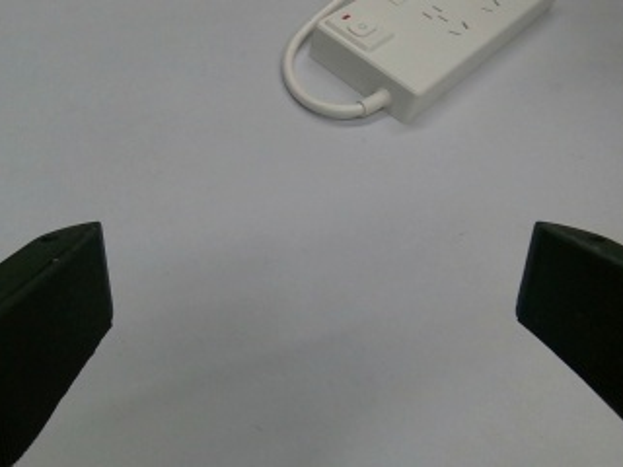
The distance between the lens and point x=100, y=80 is 25.6 centimeters.
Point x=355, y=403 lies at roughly 18.6 centimeters from the camera.
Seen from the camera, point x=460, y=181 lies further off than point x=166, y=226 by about 4.6 centimeters.
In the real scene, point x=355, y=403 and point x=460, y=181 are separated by 14.6 centimeters, point to point.
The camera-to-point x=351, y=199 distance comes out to 24.0 centimeters.
